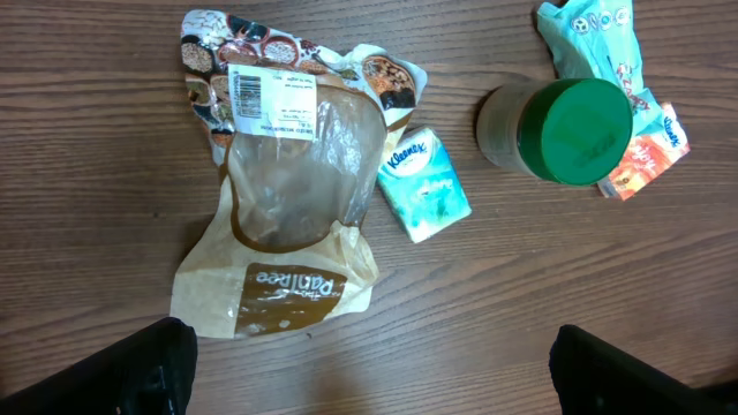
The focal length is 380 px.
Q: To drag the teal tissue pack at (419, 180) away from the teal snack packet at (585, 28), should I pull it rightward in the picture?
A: no
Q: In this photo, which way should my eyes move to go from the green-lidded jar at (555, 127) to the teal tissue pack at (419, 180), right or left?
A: left
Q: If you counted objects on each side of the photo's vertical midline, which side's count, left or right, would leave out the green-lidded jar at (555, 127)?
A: left
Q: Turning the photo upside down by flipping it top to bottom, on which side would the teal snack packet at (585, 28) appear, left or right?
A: right
